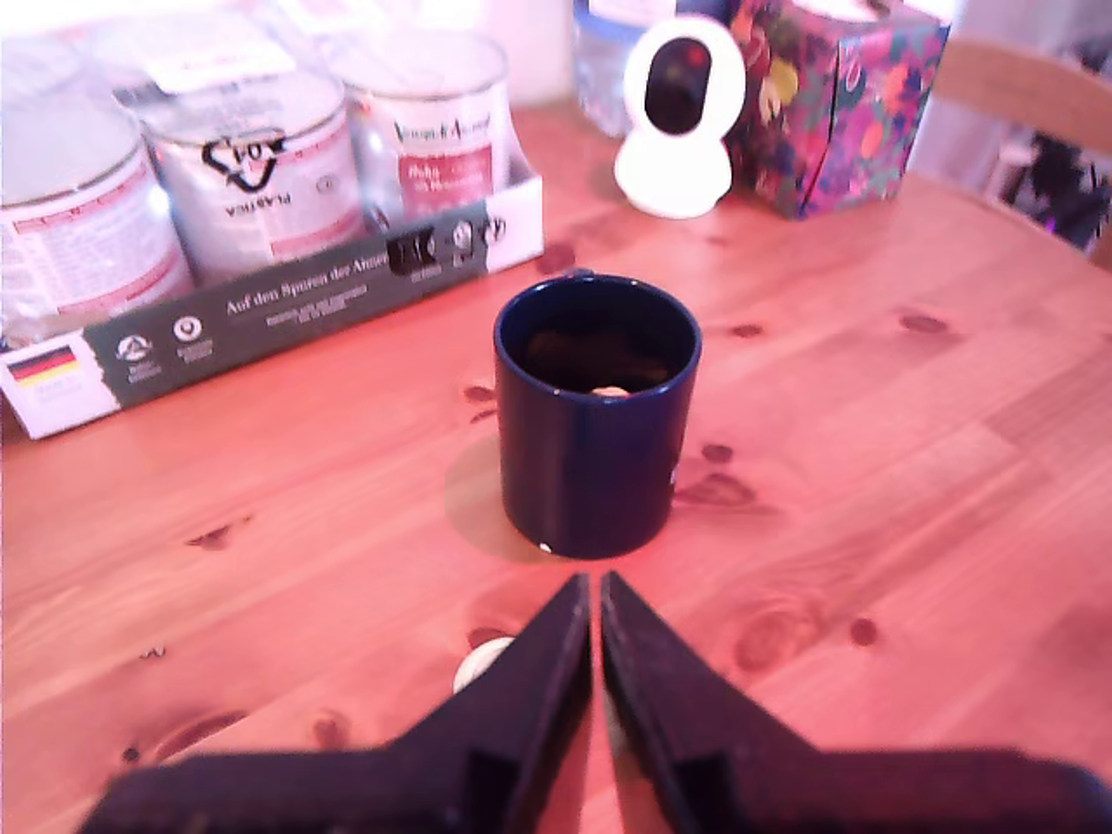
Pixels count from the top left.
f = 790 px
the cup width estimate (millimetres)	77
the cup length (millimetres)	124
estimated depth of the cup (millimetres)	304
